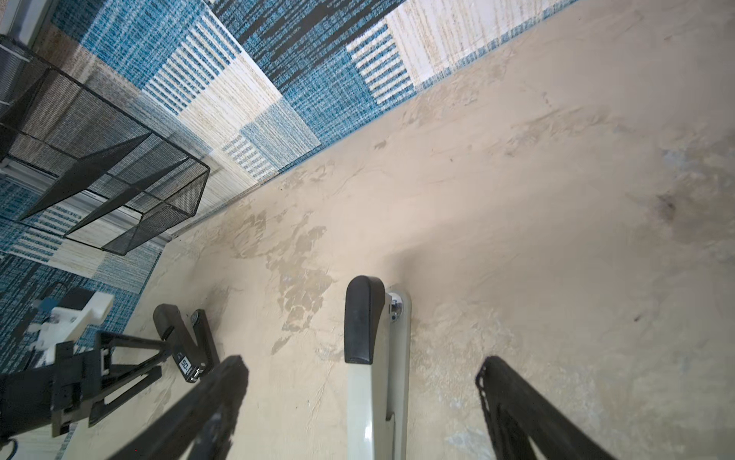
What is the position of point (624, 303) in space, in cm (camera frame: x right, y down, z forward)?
(17.7, 4.8, 17.4)

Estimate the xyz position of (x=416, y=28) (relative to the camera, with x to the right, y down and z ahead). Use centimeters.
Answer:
(7.9, -27.6, 38.4)

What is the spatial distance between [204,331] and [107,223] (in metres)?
0.59

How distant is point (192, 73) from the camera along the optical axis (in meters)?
0.45

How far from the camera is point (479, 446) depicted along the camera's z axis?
0.592 ft

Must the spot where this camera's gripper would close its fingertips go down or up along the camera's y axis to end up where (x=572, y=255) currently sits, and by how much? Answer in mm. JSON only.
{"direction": "up", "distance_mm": 30}

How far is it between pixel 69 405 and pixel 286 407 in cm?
20.9

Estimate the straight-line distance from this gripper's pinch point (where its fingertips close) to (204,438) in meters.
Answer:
0.05

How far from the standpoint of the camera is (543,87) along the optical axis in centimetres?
29.3

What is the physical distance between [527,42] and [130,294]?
103.3 cm

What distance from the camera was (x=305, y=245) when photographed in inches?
15.56

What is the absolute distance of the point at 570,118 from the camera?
0.26 meters

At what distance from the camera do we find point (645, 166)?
0.20 metres

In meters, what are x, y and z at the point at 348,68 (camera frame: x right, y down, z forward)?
(-0.024, -0.247, 0.431)

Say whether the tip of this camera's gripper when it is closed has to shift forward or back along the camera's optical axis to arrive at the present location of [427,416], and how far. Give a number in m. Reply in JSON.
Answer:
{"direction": "forward", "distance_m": 0.112}

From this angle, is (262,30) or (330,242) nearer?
(330,242)

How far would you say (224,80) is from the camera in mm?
454

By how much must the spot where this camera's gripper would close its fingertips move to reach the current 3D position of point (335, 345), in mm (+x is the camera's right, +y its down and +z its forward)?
(-29, 71, 189)

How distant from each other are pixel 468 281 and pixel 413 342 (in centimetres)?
7.3

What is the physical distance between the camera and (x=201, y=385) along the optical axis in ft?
0.25

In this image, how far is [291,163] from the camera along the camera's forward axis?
58.6 cm

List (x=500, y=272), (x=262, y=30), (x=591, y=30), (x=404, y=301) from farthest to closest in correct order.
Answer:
(x=262, y=30) → (x=591, y=30) → (x=404, y=301) → (x=500, y=272)

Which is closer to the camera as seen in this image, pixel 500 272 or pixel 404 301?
pixel 500 272

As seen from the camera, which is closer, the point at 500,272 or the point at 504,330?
the point at 504,330

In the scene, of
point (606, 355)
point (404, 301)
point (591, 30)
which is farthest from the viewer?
point (591, 30)

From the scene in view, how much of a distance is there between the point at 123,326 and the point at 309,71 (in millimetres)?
786

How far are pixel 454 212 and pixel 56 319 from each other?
1.550 feet
